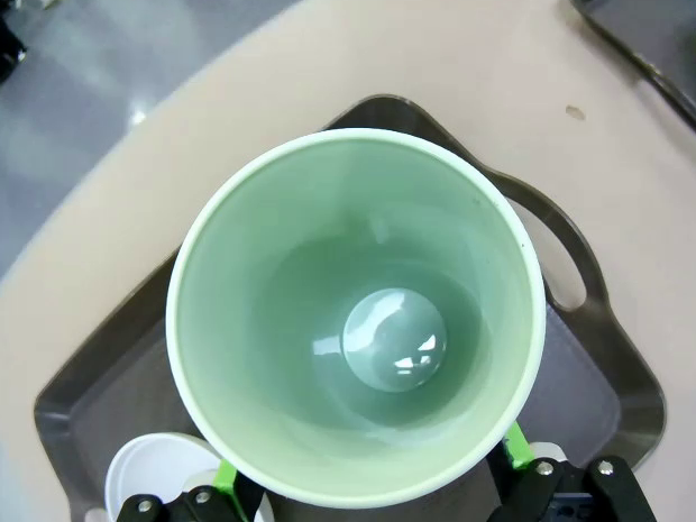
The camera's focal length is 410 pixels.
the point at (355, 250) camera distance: 14.9 centimetres
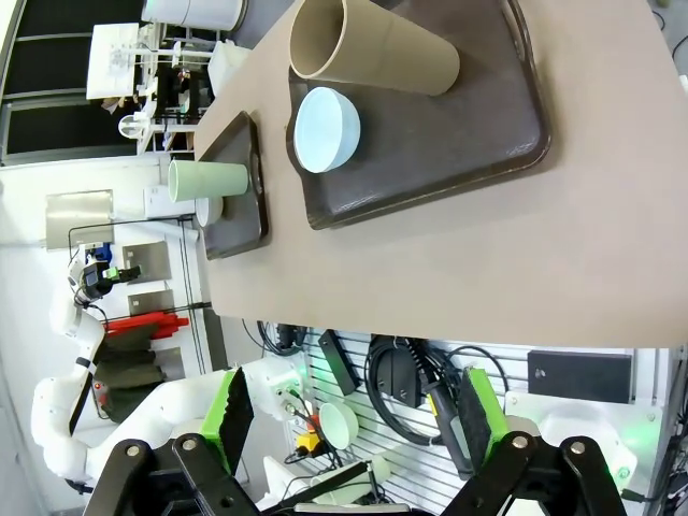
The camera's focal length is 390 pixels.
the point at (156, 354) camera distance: 383.2 centimetres
